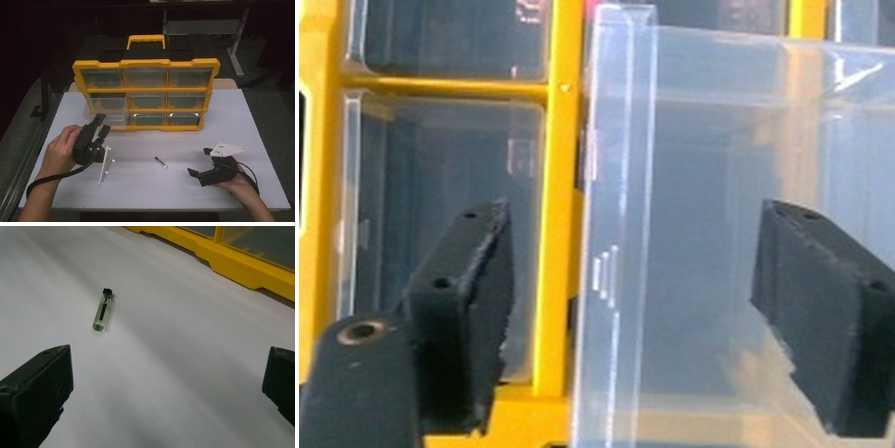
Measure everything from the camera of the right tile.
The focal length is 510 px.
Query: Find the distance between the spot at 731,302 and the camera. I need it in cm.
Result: approx. 19.5 cm
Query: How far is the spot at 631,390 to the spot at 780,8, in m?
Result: approx. 0.172 m
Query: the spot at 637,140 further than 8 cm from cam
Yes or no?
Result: yes
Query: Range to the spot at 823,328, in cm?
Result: approx. 8.4 cm
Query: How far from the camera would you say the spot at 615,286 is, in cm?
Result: approx. 11.3 cm
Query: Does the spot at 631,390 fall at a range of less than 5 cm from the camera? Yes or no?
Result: no
